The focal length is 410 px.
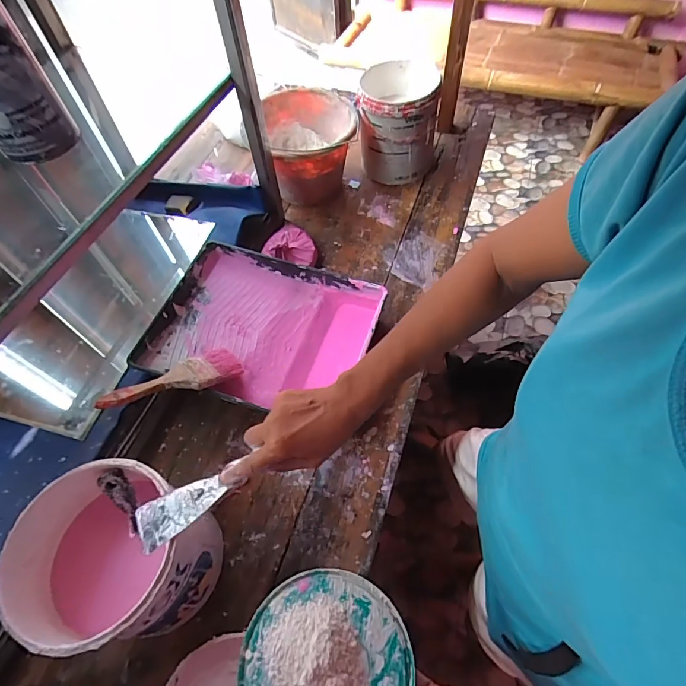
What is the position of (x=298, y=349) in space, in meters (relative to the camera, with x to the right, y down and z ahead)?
(-0.077, 0.011, 0.709)

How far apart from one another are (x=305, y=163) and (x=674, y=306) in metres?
0.772

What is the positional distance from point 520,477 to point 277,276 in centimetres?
58.3

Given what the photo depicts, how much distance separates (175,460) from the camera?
25.98 inches

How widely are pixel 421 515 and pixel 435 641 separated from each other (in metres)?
0.312

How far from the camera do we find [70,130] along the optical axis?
0.571m

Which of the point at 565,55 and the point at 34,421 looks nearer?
the point at 34,421

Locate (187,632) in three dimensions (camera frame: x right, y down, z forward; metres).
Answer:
(-0.203, 0.378, 0.540)

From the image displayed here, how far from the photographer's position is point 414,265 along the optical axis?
0.853 metres

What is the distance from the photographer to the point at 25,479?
0.628m

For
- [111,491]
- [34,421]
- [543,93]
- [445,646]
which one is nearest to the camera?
[111,491]

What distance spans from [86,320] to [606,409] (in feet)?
4.163

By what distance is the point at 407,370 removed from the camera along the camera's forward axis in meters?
0.412

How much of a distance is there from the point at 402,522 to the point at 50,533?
1005 mm

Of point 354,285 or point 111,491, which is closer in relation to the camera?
point 111,491

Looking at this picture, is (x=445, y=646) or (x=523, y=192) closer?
(x=445, y=646)

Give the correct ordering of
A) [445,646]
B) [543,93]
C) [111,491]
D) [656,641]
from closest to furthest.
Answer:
[656,641] → [111,491] → [445,646] → [543,93]

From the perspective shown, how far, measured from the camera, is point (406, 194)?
970 millimetres

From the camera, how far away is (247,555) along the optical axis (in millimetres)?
584

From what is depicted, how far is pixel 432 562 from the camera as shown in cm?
118.0

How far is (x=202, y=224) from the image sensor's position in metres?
0.877

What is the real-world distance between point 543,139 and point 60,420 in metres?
2.595

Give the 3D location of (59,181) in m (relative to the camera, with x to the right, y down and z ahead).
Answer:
(-0.634, -0.362, 0.926)
